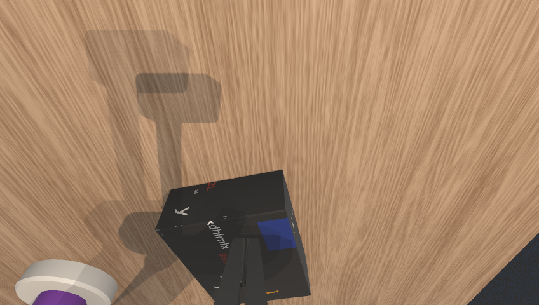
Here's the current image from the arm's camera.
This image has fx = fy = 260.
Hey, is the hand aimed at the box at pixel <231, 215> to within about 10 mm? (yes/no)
no
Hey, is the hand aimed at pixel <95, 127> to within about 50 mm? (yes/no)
no
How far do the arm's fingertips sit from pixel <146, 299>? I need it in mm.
271
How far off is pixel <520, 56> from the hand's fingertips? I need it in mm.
177
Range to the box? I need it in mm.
166
